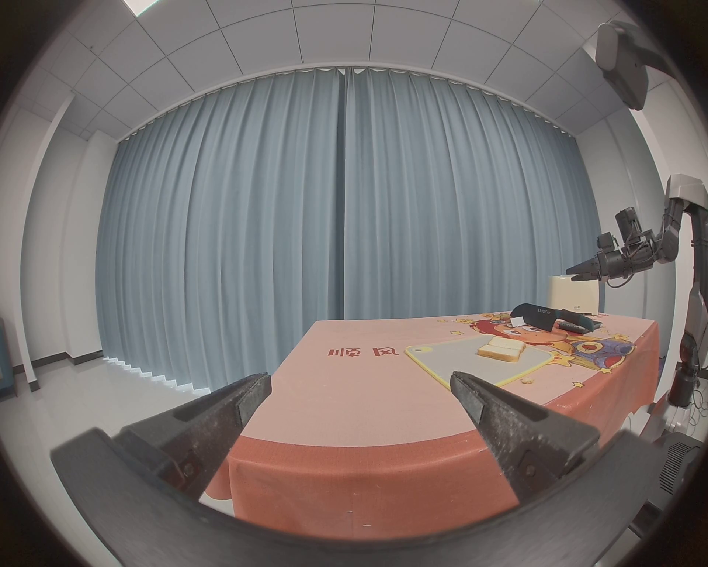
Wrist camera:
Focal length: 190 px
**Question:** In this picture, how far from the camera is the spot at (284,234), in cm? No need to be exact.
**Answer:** 119 cm

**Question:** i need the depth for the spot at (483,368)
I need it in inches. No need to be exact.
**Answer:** 10 in

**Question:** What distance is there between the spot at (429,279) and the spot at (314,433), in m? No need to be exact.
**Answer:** 1.21 m

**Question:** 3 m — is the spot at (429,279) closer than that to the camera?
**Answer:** yes

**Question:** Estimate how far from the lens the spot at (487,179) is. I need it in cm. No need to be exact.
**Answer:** 120 cm

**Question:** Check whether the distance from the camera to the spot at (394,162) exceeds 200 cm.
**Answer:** no

